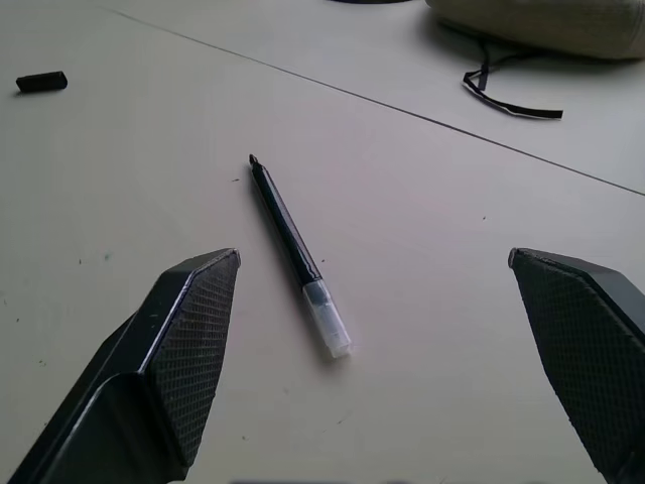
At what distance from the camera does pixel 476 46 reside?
343 millimetres

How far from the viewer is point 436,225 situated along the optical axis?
20.5cm

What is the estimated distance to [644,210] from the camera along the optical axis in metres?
0.214

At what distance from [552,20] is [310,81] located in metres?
0.185

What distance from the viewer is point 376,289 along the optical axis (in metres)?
0.177

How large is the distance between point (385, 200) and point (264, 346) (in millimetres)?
105

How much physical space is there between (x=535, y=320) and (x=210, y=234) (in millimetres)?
152

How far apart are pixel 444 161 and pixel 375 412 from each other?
0.161 meters

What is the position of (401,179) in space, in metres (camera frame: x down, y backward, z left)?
(-0.036, -0.231, -0.049)

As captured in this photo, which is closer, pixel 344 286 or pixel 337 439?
pixel 337 439

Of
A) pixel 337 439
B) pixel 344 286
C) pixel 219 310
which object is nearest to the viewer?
pixel 219 310

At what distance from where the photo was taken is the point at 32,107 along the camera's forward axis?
28.3 cm

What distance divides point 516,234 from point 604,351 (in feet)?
0.479

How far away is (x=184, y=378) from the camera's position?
6.9cm

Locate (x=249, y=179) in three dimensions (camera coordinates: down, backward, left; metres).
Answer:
(-0.035, -0.229, 0.039)

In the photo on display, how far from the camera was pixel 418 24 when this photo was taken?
14.84 inches

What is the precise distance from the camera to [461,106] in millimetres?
284

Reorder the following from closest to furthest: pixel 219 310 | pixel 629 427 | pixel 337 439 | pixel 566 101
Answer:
pixel 629 427
pixel 219 310
pixel 337 439
pixel 566 101

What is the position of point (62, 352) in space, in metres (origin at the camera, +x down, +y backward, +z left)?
(0.044, -0.158, 0.102)

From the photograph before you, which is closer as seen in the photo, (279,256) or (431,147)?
(279,256)

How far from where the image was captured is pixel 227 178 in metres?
0.228

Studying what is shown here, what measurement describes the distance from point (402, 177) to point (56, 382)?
193 millimetres
